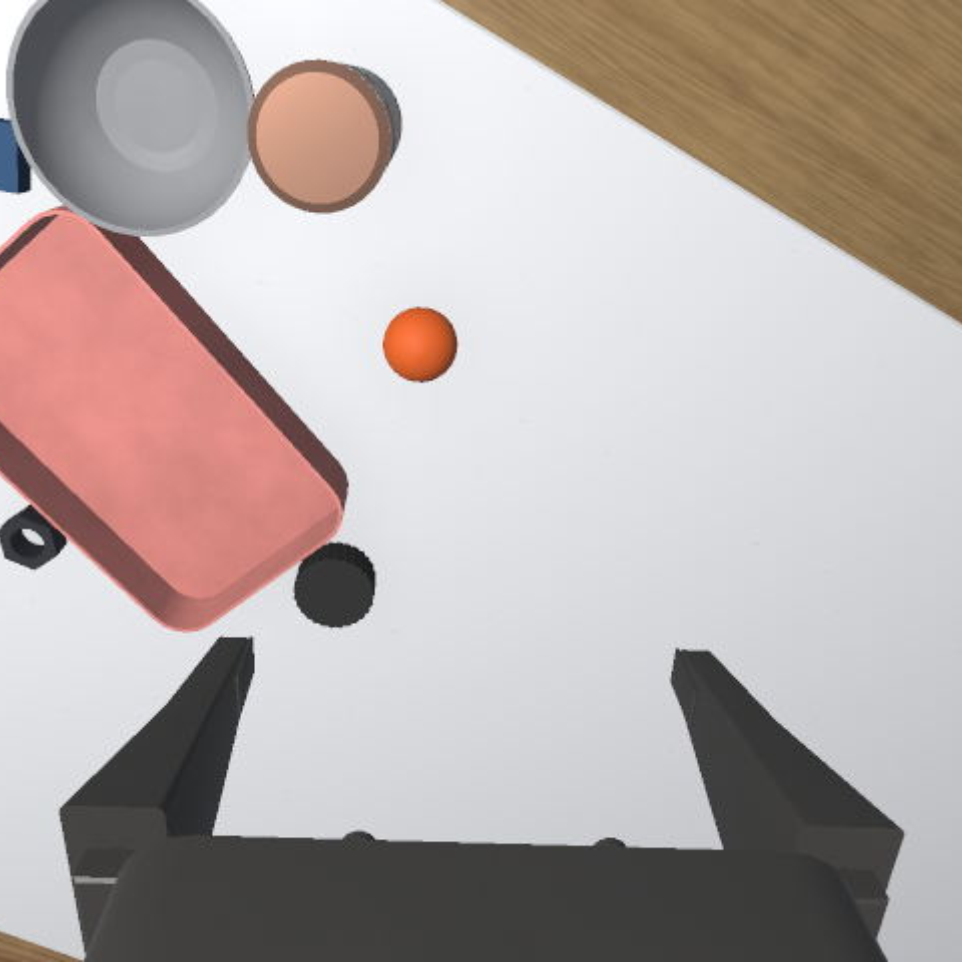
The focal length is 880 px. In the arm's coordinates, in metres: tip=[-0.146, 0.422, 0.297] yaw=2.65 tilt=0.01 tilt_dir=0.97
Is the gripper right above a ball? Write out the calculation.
Ball: at (419, 343)
Spot straight below the gripper: (445, 303)
Error right in the image ≈ -0.013 m
Error up in the image ≈ -0.012 m
Image right, in the arm's axes = (cos(yaw), sin(yaw)) = (cos(2.65), sin(2.65)) = (-0.882, 0.472)
Image up, in the arm's axes = (-sin(yaw), cos(yaw)) = (-0.472, -0.882)
Move = error right · image right + error up · image up = -0.013 · (-0.882, 0.472) + (-0.012) · (-0.472, -0.882) = (0.017, 0.004) m
New position = tip + move = (-0.146, 0.422) + (0.017, 0.004) = (-0.129, 0.426) m
Length of the move = √(0.017² + 0.004²) = 0.017 m
Lined up (within 0.02 m)? 0.017 < 0.02, so yes
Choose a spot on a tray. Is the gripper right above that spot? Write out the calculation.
Tray: at (127, 419)
Spot straight below the gripper: (445, 303)
Error right in the image ≈ -0.181 m
Error up in the image ≈ -0.073 m
Image right, in the arm's axes = (cos(yaw), sin(yaw)) = (cos(2.65), sin(2.65)) = (-0.882, 0.472)
Image up, in the arm's axes = (-sin(yaw), cos(yaw)) = (-0.472, -0.882)
Move = error right · image right + error up · image up = -0.181 · (-0.882, 0.472) + (-0.073) · (-0.472, -0.882) = (0.194, -0.021) m
New position = tip + move = (-0.146, 0.422) + (0.194, -0.021) = (0.048, 0.401) m
Length of the move = √(0.194² + (-0.021)²) = 0.195 m
Lined up (within 0.02 m)? 0.195 ≥ 0.02, so no
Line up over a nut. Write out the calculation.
Nut: at (25, 548)
Spot straight below the gripper: (445, 303)
Error right in the image ≈ -0.251 m
Error up in the image ≈ -0.157 m
Image right, in the arm's axes = (cos(yaw), sin(yaw)) = (cos(2.65), sin(2.65)) = (-0.882, 0.472)
Image up, in the arm's axes = (-sin(yaw), cos(yaw)) = (-0.472, -0.882)
Move = error right · image right + error up · image up = -0.251 · (-0.882, 0.472) + (-0.157) · (-0.472, -0.882) = (0.295, 0.020) m
New position = tip + move = (-0.146, 0.422) + (0.295, 0.020) = (0.149, 0.442) m
Length of the move = √(0.295² + 0.020²) = 0.296 m
Lined up already (within 0.02 m)? 0.296 ≥ 0.02, so no
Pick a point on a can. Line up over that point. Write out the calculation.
Can: at (323, 135)
Spot straight below the gripper: (445, 303)
Error right in the image ≈ -0.050 m
Error up in the image ≈ 0.091 m
Image right, in the arm's axes = (cos(yaw), sin(yaw)) = (cos(2.65), sin(2.65)) = (-0.882, 0.472)
Image up, in the arm's axes = (-sin(yaw), cos(yaw)) = (-0.472, -0.882)
Move = error right · image right + error up · image up = -0.050 · (-0.882, 0.472) + 0.091 · (-0.472, -0.882) = (0.001, -0.104) m
New position = tip + move = (-0.146, 0.422) + (0.001, -0.104) = (-0.145, 0.318) m
Length of the move = √(0.001² + (-0.104)²) = 0.104 m
Lined up already (within 0.02 m)? 0.104 ≥ 0.02, so no
